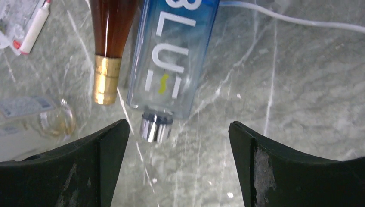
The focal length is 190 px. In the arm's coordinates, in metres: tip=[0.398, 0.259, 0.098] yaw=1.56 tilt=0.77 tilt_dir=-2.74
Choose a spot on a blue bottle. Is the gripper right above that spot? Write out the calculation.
Blue bottle: at (172, 56)
Going straight down, the gripper lands at: (207, 106)
Offset right in the image: about -0.012 m
Offset up in the image: about 0.055 m
Image right, in the arm's axes = (cos(yaw), sin(yaw)) = (cos(1.56), sin(1.56)) = (0.011, 1.000)
Image up, in the arm's axes = (-sin(yaw), cos(yaw)) = (-1.000, 0.011)
Move = offset right * image right + offset up * image up = -0.012 * (0.011, 1.000) + 0.055 * (-1.000, 0.011) = (-0.055, -0.011) m
New position = tip + move = (0.398, 0.259) + (-0.055, -0.011) = (0.343, 0.248) m
Length of the move = sqrt((-0.055)^2 + (-0.011)^2) = 0.056 m
Lined up (within 0.02 m)? 0.056 >= 0.02, so no
